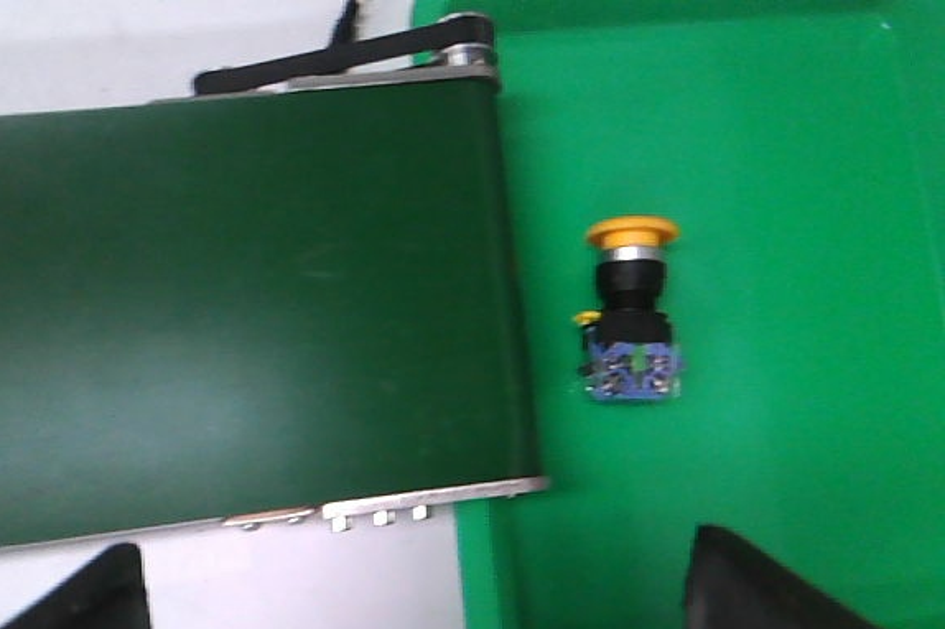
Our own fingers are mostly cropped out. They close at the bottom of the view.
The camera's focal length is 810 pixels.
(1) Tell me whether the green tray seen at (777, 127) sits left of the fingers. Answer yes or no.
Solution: No.
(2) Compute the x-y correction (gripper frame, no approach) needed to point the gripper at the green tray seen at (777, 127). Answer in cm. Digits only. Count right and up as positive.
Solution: 16.9, 4.5
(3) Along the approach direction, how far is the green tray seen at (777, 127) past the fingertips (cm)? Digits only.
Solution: 31.0
